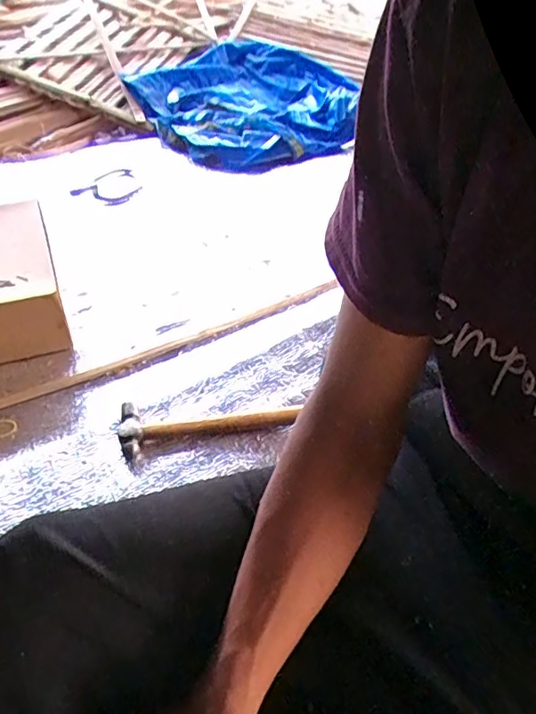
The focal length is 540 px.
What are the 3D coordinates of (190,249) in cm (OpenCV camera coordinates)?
(-13.7, -18.9, 95.8)

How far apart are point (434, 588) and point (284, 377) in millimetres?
360

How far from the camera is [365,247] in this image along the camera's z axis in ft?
1.021

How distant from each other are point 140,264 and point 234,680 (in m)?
0.702

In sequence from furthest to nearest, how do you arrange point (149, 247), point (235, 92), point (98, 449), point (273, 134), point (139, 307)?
point (235, 92) > point (273, 134) > point (149, 247) > point (139, 307) > point (98, 449)

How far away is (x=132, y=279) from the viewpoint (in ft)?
2.907

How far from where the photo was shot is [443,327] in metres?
0.307

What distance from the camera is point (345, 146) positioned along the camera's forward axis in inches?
47.96

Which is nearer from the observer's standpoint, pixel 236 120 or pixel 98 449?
pixel 98 449

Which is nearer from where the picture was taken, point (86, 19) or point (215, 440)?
point (215, 440)

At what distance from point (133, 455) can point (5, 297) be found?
11.60 inches

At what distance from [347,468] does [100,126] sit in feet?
4.055

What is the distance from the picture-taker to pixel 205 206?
1080 mm

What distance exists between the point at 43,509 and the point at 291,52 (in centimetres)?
141.2

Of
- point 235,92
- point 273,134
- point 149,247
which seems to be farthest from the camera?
point 235,92

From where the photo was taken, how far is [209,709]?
1.192ft

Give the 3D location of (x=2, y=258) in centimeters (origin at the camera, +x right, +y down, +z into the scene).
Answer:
(-35.8, -13.3, 73.2)

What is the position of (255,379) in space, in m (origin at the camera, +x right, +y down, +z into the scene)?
(-0.016, 0.030, 0.729)

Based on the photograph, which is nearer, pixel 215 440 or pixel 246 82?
pixel 215 440

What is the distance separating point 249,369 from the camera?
737 mm

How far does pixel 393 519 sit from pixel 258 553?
0.133 m

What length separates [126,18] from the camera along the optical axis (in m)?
1.548

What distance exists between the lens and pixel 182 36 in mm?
1573
